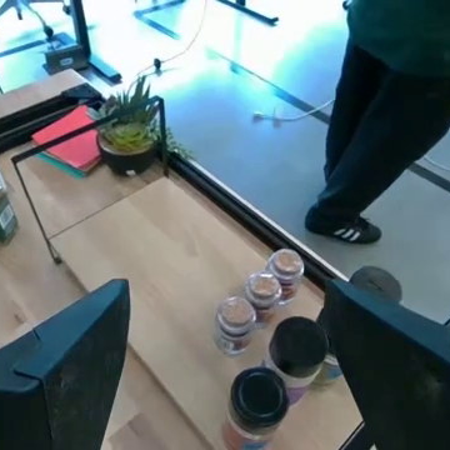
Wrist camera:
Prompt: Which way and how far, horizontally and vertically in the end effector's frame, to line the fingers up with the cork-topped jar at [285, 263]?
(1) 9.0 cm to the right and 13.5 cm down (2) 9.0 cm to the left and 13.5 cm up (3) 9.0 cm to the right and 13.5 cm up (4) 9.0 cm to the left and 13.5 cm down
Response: (1) 9.0 cm to the right and 13.5 cm down

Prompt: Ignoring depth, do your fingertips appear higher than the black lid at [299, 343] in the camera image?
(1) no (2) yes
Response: (2) yes

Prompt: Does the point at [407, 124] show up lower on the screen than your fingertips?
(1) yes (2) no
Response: (2) no

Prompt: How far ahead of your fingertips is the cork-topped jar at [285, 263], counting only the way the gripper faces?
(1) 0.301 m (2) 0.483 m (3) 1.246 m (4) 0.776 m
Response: (1) 0.301 m

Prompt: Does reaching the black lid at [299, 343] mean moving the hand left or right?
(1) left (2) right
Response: (2) right

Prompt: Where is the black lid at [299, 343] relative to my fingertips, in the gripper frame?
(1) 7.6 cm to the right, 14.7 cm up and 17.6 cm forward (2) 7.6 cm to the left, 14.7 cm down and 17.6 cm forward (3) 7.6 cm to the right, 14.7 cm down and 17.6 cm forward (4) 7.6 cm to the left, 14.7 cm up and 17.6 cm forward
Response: (3) 7.6 cm to the right, 14.7 cm down and 17.6 cm forward

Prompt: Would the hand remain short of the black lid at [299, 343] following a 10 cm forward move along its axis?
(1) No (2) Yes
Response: (2) Yes

